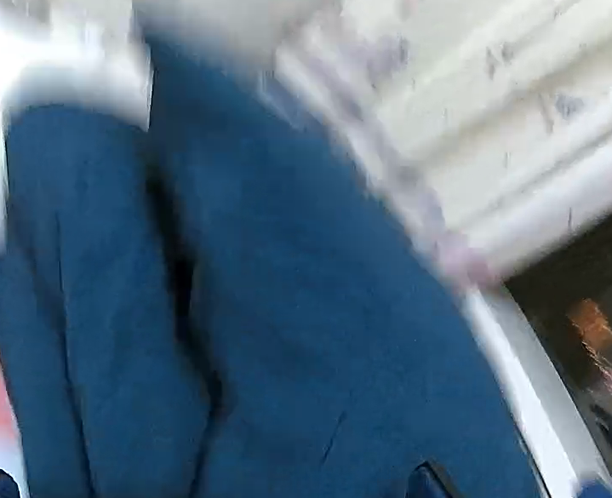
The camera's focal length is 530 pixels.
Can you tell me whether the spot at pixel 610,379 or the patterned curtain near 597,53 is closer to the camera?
the patterned curtain near 597,53
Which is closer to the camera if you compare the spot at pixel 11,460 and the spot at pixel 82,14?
the spot at pixel 11,460
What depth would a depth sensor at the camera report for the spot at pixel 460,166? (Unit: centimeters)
approx. 73.6 centimeters
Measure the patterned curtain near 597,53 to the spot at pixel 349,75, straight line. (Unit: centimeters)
approx. 41.0 centimeters
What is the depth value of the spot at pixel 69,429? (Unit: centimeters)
approx. 13.1 centimeters
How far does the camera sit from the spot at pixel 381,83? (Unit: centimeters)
approx. 86.3 centimeters
